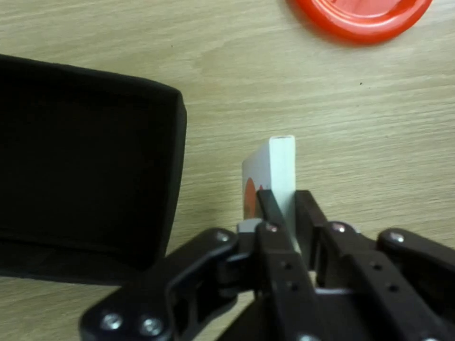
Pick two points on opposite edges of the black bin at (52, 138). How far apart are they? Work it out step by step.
Actual span ≈ 13.8 cm
Edges: (34, 277), (56, 64)
Apparent span = sqrt((56 - 34)^2 + (277 - 64)^2) = 214 px
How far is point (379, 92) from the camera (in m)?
0.315
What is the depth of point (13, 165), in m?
0.284
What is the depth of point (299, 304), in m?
0.081
